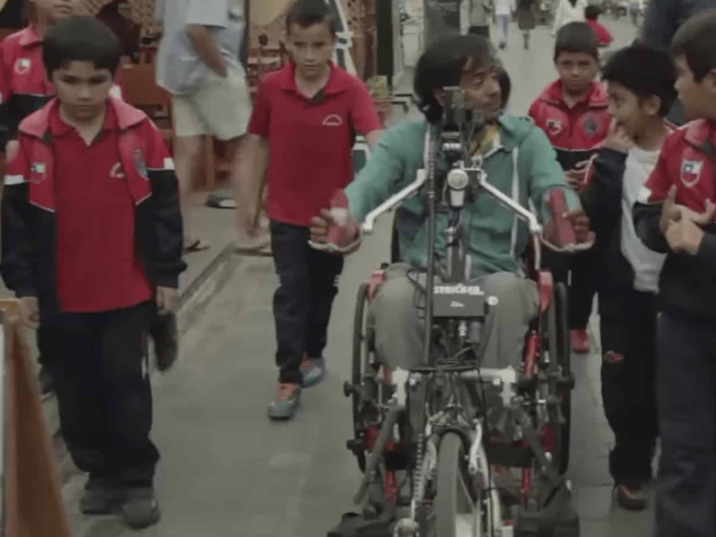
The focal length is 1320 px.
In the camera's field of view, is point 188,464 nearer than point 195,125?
Yes

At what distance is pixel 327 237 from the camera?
377 centimetres

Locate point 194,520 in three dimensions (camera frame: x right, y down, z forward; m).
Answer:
(-0.55, 0.85, 4.50)

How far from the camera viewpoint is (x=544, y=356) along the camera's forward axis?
390 centimetres

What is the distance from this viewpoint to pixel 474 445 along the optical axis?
338 centimetres

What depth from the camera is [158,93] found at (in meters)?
10.6

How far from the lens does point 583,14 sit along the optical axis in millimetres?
21822

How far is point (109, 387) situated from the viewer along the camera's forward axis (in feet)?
14.5

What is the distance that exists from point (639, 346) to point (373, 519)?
1373 millimetres

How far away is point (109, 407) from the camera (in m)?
4.47

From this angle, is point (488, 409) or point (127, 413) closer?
point (488, 409)

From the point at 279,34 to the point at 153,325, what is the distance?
11321 mm

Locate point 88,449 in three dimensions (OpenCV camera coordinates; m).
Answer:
(-0.92, 0.62, 4.62)

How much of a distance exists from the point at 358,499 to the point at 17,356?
97cm

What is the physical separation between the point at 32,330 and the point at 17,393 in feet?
4.95

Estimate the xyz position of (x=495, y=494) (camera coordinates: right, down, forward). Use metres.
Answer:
(0.37, 0.60, 3.49)

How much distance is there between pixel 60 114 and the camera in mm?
4231

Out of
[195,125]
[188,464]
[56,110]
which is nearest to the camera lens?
[56,110]

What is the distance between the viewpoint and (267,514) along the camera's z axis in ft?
14.9

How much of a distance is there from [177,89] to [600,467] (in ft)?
11.9

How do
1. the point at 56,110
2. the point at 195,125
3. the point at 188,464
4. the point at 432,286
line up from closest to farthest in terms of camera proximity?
the point at 432,286, the point at 56,110, the point at 188,464, the point at 195,125

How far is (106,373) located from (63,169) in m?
0.68

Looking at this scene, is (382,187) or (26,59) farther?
(26,59)
